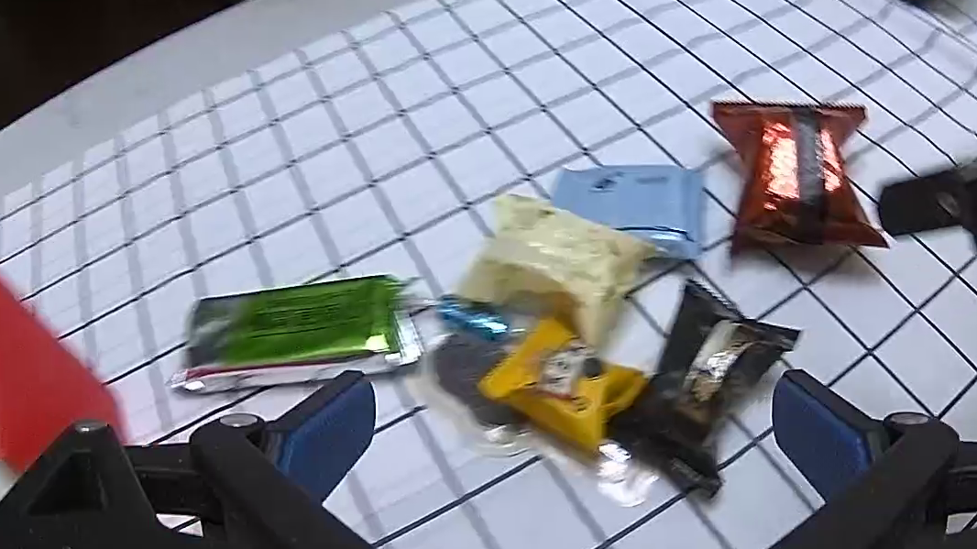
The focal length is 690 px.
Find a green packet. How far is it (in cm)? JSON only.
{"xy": [314, 331], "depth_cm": 29.3}
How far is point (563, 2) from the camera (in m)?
0.503
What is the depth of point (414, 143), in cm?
40.3
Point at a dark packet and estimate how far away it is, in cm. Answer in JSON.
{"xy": [717, 356], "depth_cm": 26.5}
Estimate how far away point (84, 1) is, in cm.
208.7
